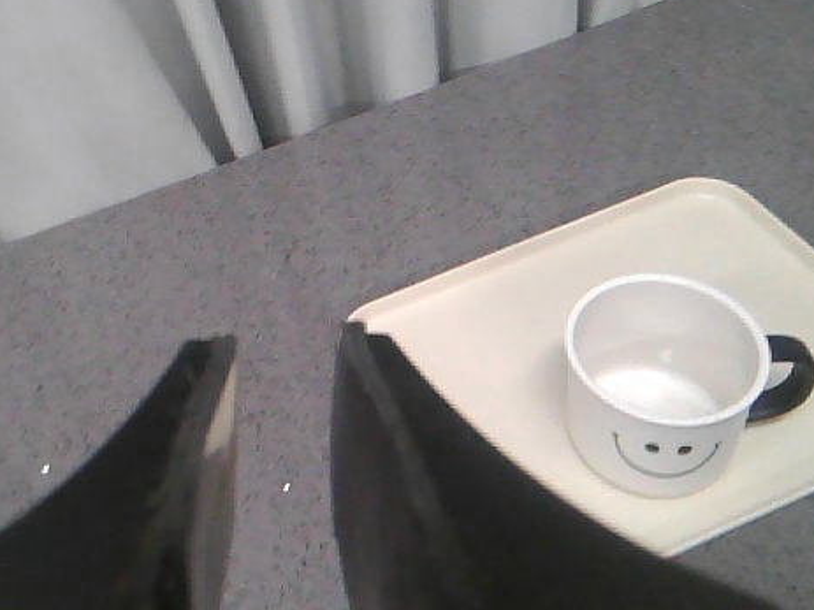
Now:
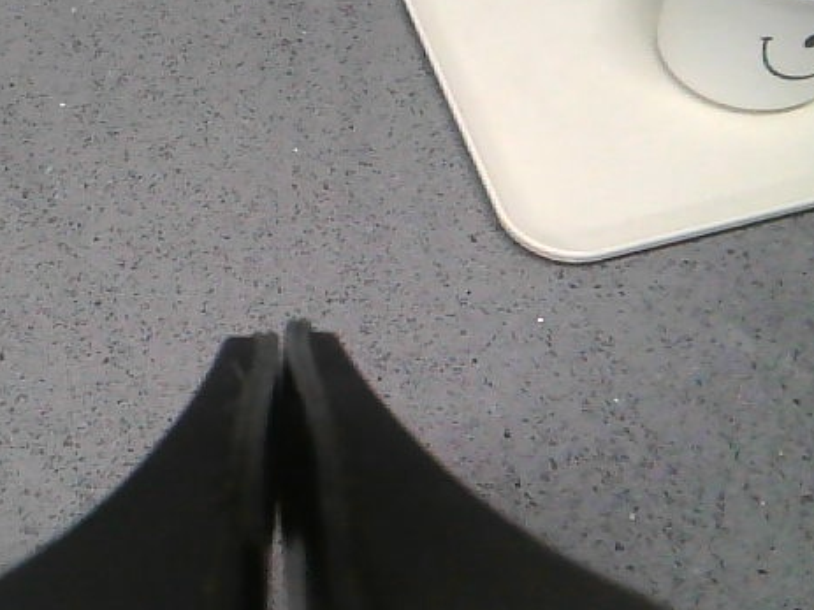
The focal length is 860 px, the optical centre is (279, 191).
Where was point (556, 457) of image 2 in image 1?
out of view
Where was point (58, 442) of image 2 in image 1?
out of view
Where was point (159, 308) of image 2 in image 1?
out of view
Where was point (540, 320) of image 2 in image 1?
out of view
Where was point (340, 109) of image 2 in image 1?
[305, 481]
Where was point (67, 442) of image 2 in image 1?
out of view
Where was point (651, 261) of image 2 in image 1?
out of view
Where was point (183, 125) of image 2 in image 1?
hidden
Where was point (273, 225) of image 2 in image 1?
out of view
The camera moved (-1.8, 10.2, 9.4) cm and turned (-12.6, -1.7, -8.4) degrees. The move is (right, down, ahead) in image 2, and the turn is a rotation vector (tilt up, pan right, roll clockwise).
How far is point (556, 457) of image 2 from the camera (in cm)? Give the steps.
Same point in image 1: out of view, so can't triangulate
Depth ≈ 34.2 cm
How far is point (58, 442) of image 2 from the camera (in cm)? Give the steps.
Same point in image 1: out of view, so can't triangulate
Depth ≈ 36.9 cm
